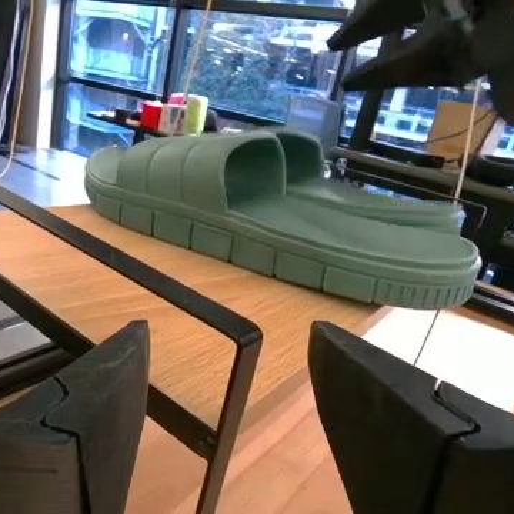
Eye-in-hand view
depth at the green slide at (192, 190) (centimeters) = 23
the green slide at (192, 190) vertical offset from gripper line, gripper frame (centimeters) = up by 1
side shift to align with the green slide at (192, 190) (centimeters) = left by 1
